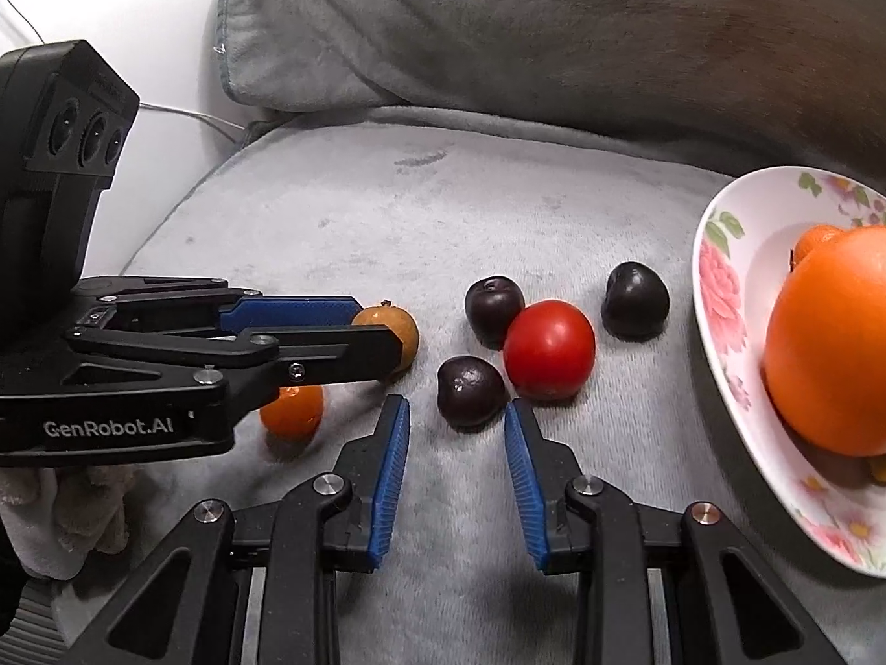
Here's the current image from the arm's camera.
### To put the floral plate located at <728, 313> where the dark plum is, should it go right or left in the photo?
a: right
b: left
b

### Is the dark plum too wide to fit in a gripper that opens to 4.4 cm?
a: No
b: Yes
a

### In terms of the image's left and right, which way does the red tomato located at <549, 350> go to reach the floral plate located at <728, 313>?
a: right
b: left
a

